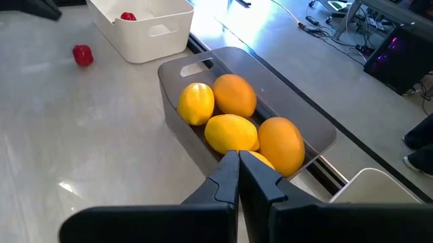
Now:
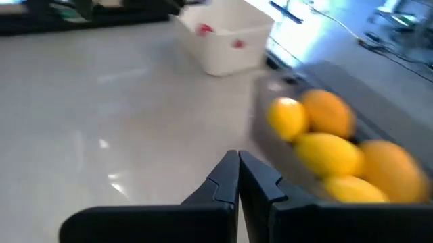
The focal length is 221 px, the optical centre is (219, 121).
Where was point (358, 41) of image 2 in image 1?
[299, 25]
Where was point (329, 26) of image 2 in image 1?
[275, 10]
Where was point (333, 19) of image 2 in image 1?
[277, 3]
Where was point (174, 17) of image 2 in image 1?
[89, 0]
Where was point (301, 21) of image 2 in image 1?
[249, 5]
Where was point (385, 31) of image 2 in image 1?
[322, 16]
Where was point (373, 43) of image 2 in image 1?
[311, 27]
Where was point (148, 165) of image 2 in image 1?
[56, 159]
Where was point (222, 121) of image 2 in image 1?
[140, 109]
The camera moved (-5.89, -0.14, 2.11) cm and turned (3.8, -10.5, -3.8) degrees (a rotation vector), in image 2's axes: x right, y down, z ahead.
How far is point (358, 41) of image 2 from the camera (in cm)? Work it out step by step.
Match in image 1: (299, 25)
Lens distortion: small
Without the rotation = (299, 25) rotated by (-3.8, 10.5, 3.8) degrees = (352, 41)
Shift in x = 352 - 358 = -6 px, too small to triangulate
Estimated depth: about 264.2 cm
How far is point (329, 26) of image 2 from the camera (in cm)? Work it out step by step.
Match in image 1: (275, 10)
Lens distortion: small
Without the rotation = (275, 10) rotated by (-3.8, 10.5, 3.8) degrees = (325, 26)
Shift in x = 325 - 329 = -4 px, too small to triangulate
Estimated depth: about 288.9 cm
